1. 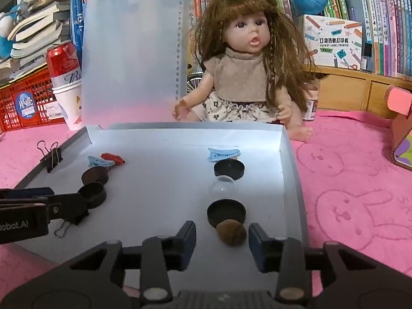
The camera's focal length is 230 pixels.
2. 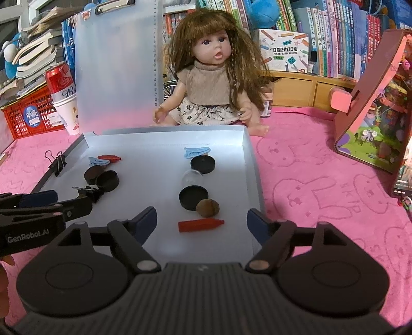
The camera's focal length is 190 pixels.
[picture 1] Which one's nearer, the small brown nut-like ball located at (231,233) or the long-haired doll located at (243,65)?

the small brown nut-like ball

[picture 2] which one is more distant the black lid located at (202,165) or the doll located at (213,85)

the doll

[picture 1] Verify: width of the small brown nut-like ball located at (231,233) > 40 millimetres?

no

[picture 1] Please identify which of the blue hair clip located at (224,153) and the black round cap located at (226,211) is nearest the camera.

the black round cap

